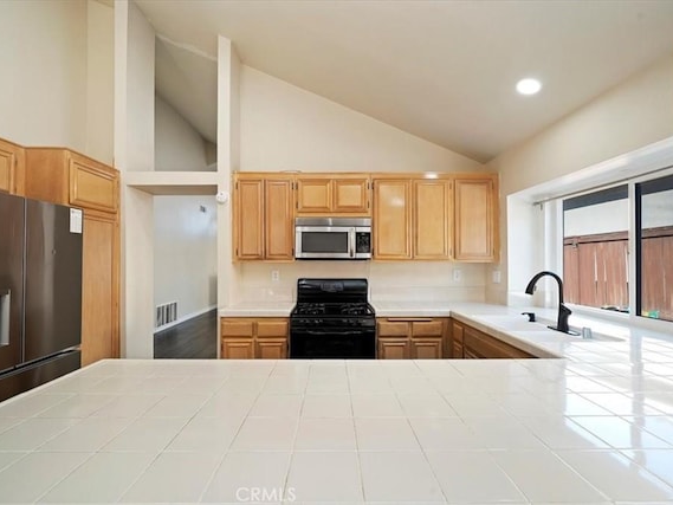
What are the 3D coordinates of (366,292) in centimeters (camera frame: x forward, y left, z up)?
(345, -29, -40)

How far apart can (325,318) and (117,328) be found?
1632mm

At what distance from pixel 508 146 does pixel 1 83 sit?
383cm

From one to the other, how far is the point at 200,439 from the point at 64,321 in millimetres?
1759

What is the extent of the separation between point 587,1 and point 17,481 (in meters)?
2.47

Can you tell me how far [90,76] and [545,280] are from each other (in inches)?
172

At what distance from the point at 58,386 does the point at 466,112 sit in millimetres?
2971

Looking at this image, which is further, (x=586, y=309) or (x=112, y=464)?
(x=586, y=309)

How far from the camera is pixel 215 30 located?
3006 mm

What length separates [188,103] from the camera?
5063 millimetres

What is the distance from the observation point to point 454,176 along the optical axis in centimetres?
328

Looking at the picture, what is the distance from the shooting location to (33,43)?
256cm

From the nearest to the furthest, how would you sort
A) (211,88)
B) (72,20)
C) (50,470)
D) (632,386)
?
(50,470) < (632,386) < (72,20) < (211,88)

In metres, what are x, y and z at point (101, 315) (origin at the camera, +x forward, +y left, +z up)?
(2.49, 1.70, -0.45)

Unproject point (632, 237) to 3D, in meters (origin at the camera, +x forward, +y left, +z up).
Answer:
(2.28, -1.93, 0.10)

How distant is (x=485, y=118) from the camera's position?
8.99 feet

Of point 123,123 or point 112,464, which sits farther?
point 123,123

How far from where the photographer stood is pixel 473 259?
10.8ft

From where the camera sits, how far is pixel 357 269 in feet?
11.7

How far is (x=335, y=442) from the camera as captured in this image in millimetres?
769

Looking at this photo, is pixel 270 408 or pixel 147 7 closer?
pixel 270 408

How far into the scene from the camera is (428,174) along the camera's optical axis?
10.8 feet

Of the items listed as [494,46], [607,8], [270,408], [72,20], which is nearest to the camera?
[270,408]
